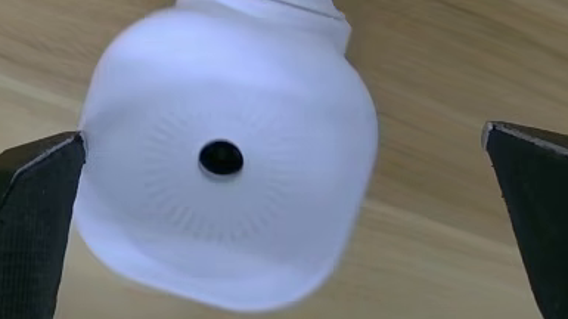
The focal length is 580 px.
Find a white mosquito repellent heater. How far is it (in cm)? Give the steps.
Pixel: (230, 169)
Endpoints: (116, 39), (375, 116)
Apparent size = √((375 - 116)² + (116 - 39)²) = 270 px
Real size ≈ 4.8 cm
Distance = focal length · real size / apparent size = 580 · 4.8 / 270 = 10.3 cm
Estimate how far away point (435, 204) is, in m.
0.144
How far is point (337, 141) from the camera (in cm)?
9.9
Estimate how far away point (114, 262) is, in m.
0.100
